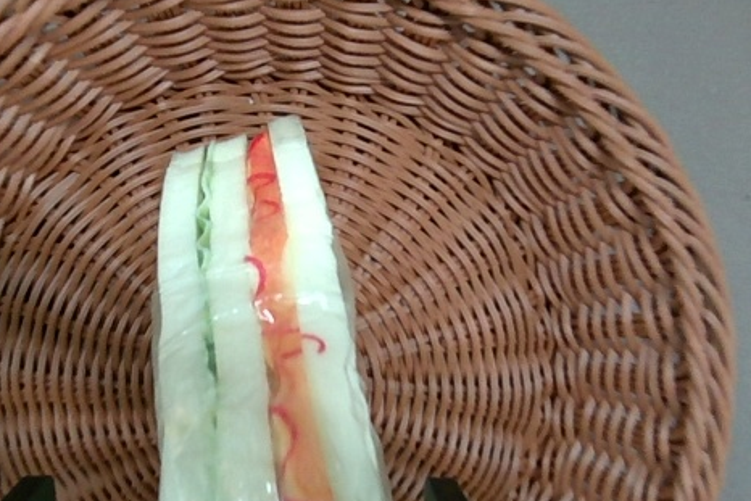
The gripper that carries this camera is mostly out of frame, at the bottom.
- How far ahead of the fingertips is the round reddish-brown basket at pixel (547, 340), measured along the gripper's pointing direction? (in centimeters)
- I'd say 7.8 cm.
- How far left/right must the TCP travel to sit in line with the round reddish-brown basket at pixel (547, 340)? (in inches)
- From here, 4.3 in to the right.
